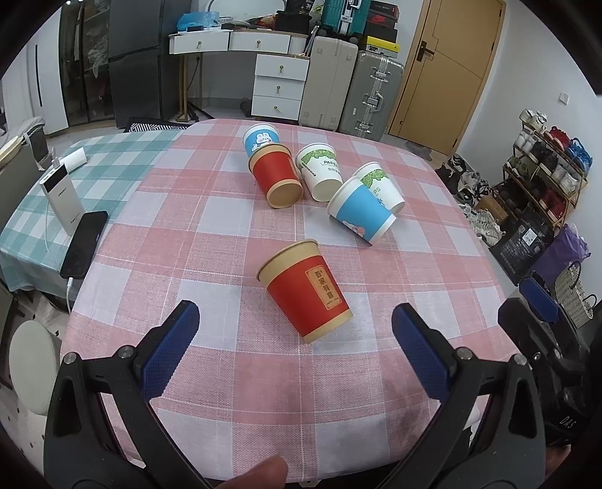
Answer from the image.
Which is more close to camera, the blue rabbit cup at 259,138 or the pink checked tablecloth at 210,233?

The pink checked tablecloth is in front.

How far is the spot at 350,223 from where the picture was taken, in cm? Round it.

It's roughly 32 centimeters from the lens.

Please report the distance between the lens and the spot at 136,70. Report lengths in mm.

The camera is 1078 millimeters from the spot at 136,70.

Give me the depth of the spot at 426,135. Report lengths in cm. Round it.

That's 206 centimeters.

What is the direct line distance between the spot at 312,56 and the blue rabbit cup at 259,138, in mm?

The distance is about 1309 millimeters.

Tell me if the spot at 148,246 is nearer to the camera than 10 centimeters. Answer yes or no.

no

